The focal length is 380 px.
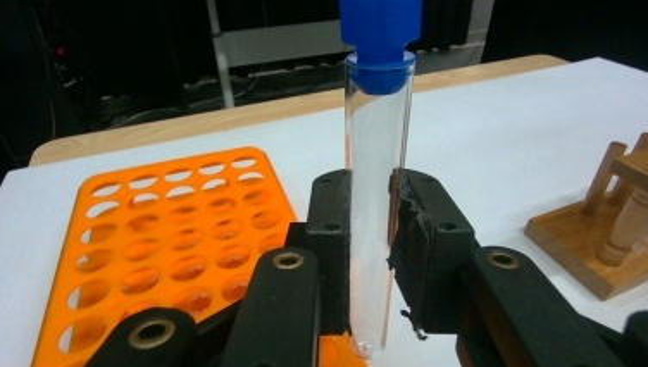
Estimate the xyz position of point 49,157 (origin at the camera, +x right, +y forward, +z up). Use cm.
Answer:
(-29.5, 41.2, 2.8)

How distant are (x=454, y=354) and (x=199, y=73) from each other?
7.005 ft

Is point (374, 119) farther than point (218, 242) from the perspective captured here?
No

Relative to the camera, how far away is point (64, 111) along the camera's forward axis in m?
1.292

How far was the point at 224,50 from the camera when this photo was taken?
1679 millimetres

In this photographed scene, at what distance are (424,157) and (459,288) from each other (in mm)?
296

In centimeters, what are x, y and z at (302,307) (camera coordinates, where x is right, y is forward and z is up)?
(-0.3, 6.0, -2.0)

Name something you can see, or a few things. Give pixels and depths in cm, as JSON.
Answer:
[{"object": "orange rack", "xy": [171, 242], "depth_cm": 20.9}, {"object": "blue-capped test tube", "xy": [374, 171], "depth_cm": 7.4}]

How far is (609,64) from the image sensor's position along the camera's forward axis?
566mm

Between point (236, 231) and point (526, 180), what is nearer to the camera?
point (236, 231)

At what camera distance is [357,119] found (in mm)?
70

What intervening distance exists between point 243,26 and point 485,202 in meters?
1.819

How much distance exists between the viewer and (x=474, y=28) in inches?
102.12

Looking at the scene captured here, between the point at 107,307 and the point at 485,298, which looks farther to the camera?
the point at 107,307

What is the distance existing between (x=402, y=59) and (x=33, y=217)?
0.341 meters

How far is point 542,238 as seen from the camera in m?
0.257

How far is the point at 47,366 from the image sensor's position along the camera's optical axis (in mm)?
151

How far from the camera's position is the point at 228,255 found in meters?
0.201
